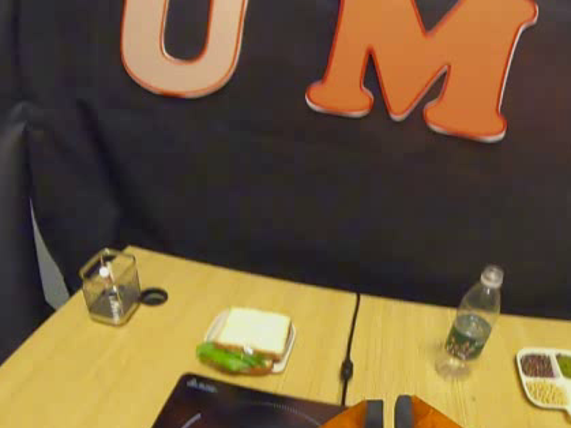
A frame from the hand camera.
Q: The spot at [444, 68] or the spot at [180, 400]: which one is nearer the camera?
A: spot at [180, 400]
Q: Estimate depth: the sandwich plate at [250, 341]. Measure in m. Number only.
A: 0.505
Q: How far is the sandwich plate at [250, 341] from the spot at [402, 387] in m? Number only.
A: 0.203
